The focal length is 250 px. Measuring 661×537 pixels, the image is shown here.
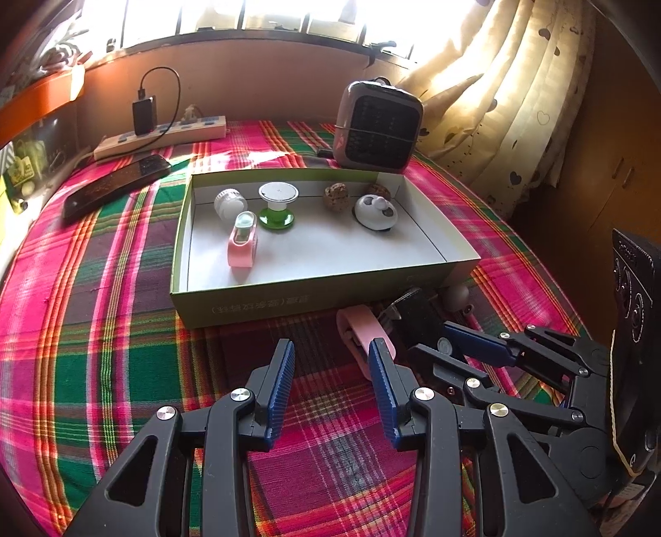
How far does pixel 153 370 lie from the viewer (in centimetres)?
12.0

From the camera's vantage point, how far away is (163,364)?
0.125m

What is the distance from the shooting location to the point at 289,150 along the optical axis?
0.355 m

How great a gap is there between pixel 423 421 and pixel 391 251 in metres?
0.183

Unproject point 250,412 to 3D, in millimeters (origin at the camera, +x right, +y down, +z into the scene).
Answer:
(-26, 43, 73)

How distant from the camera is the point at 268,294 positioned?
0.139 meters

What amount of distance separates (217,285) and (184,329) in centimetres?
4.0

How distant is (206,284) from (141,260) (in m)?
0.071

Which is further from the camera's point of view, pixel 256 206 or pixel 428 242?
pixel 428 242

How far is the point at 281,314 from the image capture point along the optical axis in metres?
0.159

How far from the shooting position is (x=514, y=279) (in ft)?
0.854

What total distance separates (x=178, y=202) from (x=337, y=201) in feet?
0.544

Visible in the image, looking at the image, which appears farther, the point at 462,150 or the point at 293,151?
the point at 462,150

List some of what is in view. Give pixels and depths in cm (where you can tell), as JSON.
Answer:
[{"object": "plaid cloth", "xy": [103, 331]}, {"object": "power strip", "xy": [161, 136], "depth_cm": 30.1}, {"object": "white dome", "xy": [375, 211], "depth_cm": 24.2}, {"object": "white cap", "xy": [229, 203], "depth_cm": 19.6}, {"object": "green-based spool", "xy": [278, 205], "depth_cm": 20.4}, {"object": "pink clip", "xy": [364, 331], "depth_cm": 14.6}]

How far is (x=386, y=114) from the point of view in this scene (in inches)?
10.91

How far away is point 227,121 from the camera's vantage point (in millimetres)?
431

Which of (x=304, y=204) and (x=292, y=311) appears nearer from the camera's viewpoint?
(x=292, y=311)

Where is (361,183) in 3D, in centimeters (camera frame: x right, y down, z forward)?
(3.5, -11.0, 27.2)
